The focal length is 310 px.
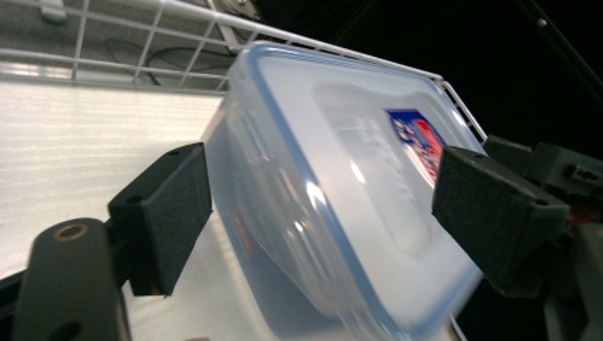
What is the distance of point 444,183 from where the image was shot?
0.10 meters

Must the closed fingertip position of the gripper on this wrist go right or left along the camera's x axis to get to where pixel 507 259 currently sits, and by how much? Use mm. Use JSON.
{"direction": "right", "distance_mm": 49}

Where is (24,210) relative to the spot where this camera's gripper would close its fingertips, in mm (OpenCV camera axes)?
(-222, 36, 133)

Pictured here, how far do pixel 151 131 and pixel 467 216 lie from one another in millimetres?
333

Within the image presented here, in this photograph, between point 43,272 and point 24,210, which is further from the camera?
point 24,210

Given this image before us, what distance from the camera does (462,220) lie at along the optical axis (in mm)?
97

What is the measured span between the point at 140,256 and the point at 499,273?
0.09 metres

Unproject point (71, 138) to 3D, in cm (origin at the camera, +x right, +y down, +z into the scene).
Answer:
(-21.6, -3.0, 28.7)

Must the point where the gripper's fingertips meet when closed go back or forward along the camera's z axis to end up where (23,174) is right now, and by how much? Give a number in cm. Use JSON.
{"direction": "forward", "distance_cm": 14.4}

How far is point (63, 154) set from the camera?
10.88 inches

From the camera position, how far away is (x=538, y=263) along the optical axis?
0.255 feet

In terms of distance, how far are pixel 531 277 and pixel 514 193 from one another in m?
0.02

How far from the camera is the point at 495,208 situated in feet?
0.27

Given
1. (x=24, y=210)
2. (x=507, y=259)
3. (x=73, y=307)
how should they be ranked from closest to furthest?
(x=73, y=307) < (x=507, y=259) < (x=24, y=210)

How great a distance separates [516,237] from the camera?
0.251 feet

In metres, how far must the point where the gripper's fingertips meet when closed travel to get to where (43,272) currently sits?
0.08

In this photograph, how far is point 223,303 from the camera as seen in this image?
0.953ft

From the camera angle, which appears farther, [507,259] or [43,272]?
[507,259]

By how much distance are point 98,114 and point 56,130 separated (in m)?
0.04

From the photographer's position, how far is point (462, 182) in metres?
0.10

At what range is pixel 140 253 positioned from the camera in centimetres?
7.4

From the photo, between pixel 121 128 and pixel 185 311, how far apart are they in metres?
0.20

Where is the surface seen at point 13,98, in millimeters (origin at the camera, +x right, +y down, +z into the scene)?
(-257, -64, 274)

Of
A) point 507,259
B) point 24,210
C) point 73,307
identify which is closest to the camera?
point 73,307

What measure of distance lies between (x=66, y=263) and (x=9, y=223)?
24.8 cm

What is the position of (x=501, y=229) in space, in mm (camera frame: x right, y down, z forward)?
(53, 16, 82)
